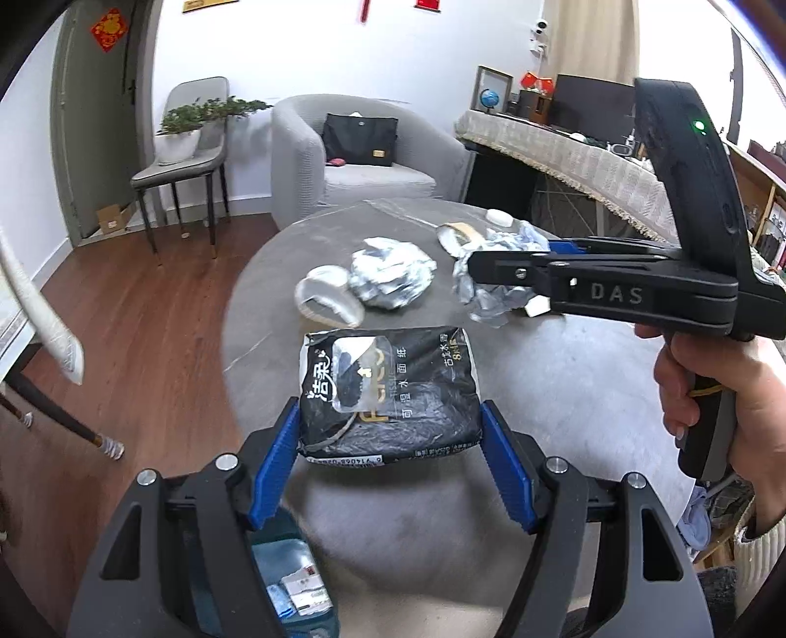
Which way, left or right, should the pale cloth at pixel (x=631, y=191) be dragged across the image to reach the grey armchair at pixel (x=432, y=162)?
=> Left.
Considering the location of the pale cloth at pixel (x=631, y=191), what displacement along the camera's left/right, up/down and forward/back would the black packet at pixel (x=416, y=373) need to reach it?
=> Right by 28.5 in; up by 16.7 in; forward by 20.3 in.
Which vertical direction in the frame gets the grey armchair at pixel (x=432, y=162) over to the black packet at pixel (x=416, y=373)?
=> Down.
From the camera's point of view, does the black packet at pixel (x=416, y=373) need to move closer or farther to get to the grey armchair at pixel (x=432, y=162)?
=> Farther.
